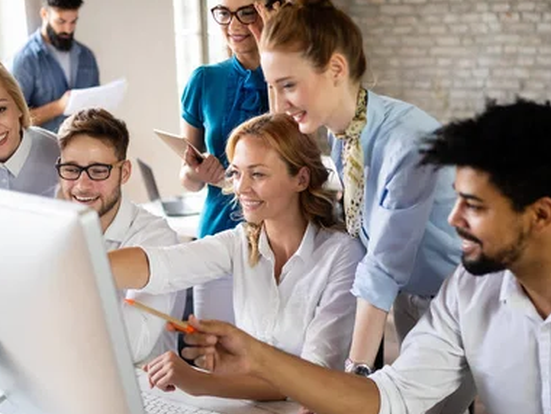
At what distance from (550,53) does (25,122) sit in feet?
15.5

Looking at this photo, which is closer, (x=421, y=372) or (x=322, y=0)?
(x=421, y=372)

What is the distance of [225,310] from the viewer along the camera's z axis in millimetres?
2291

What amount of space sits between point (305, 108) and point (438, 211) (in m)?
0.42

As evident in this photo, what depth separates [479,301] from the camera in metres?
1.44

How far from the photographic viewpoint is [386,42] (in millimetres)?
6774

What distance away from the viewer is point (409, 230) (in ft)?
5.74

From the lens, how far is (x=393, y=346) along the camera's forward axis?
155 inches

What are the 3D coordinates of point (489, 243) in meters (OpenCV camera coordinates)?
(0.34, 0.06, 1.26)

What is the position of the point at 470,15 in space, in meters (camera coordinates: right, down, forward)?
(1.56, -1.53, 6.40)

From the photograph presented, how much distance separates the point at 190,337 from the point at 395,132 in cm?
70

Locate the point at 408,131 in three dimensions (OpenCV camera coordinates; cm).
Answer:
(29, -17, 177)

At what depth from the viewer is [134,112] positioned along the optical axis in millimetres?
5082

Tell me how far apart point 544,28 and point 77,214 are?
587cm

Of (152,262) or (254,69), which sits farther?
(254,69)

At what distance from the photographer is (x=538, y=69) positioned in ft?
20.4

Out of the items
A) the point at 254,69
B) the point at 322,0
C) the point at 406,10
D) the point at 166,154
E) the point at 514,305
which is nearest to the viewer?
the point at 514,305

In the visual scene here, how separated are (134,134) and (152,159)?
0.24m

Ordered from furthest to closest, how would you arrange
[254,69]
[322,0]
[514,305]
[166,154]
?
1. [166,154]
2. [254,69]
3. [322,0]
4. [514,305]

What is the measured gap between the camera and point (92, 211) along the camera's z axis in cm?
94

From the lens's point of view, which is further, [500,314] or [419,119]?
[419,119]

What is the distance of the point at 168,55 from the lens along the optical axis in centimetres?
530

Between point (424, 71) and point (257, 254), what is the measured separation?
4999mm
